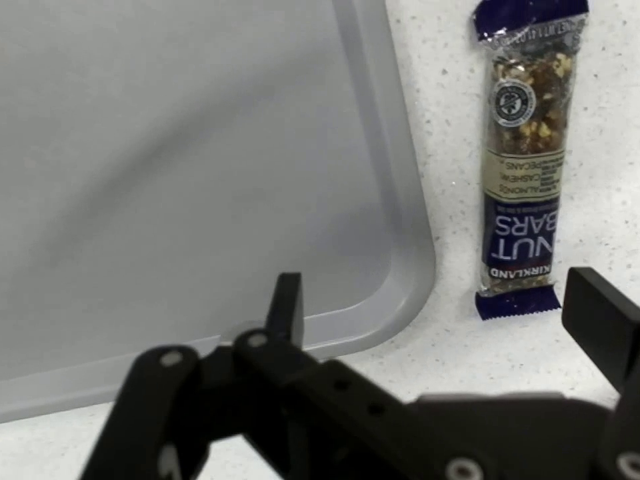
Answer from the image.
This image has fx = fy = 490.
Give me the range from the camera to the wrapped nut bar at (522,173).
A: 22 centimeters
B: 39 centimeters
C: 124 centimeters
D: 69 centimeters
A
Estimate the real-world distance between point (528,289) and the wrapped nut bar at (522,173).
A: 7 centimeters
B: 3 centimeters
A
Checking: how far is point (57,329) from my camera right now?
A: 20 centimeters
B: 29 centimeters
B
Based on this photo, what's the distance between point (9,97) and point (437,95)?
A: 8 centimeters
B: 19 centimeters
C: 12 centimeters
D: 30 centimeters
B
